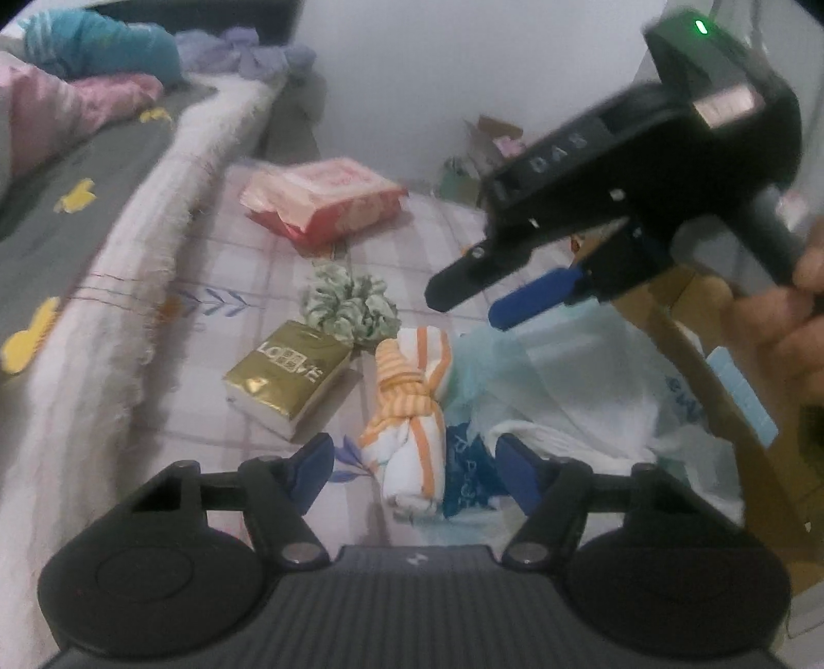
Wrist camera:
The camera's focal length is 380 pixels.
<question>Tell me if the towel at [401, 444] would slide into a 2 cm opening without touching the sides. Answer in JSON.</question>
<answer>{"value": false}</answer>
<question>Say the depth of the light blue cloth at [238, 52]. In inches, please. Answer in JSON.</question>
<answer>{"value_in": 37.6}</answer>
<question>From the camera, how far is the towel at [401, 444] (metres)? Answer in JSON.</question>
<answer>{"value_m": 0.208}</answer>
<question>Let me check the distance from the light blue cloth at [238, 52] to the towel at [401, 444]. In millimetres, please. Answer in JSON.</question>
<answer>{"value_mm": 1499}</answer>
